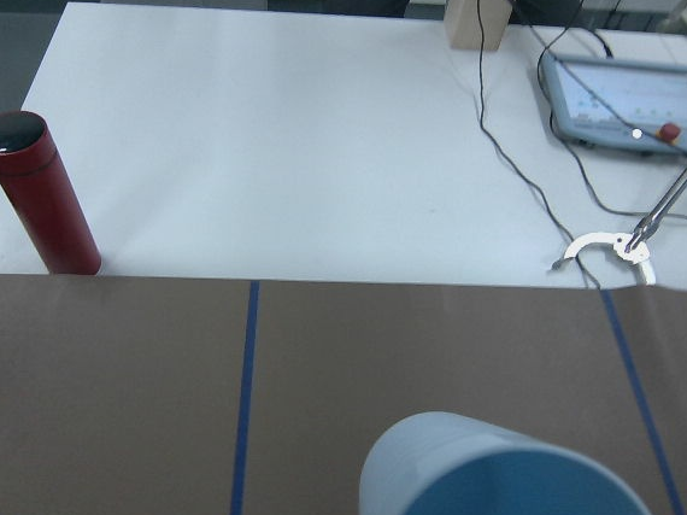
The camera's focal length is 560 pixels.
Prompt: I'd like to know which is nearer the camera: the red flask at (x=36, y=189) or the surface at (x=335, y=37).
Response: the red flask at (x=36, y=189)

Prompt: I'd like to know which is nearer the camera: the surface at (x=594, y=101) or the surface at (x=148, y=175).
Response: the surface at (x=148, y=175)

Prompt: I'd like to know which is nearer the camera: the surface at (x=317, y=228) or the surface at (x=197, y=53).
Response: the surface at (x=317, y=228)

